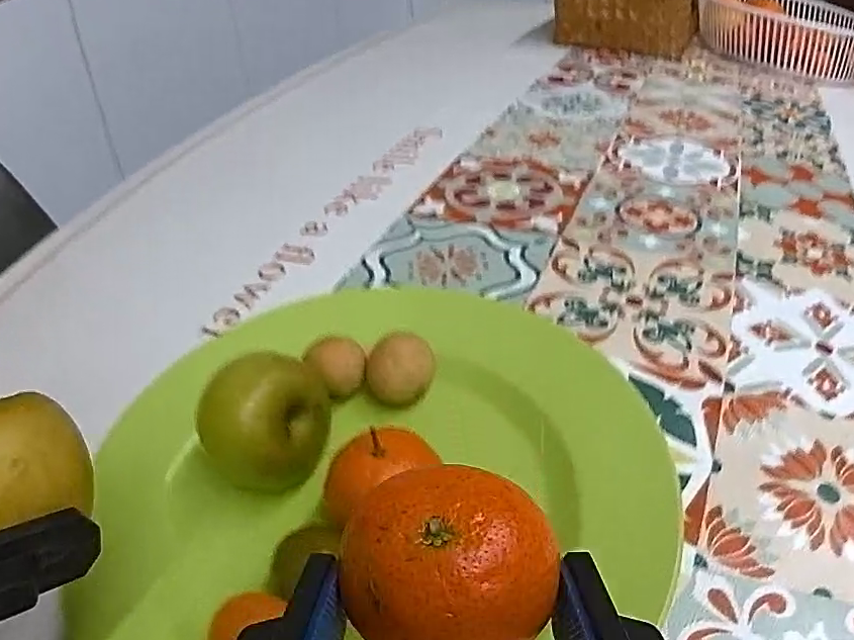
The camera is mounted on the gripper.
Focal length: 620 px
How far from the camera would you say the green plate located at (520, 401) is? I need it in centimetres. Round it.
24 cm
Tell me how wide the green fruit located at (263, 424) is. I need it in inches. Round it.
2 in
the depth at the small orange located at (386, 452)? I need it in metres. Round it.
0.19 m
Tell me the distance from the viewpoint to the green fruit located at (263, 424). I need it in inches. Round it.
8 in
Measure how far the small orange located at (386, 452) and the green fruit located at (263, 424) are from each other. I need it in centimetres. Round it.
4 cm
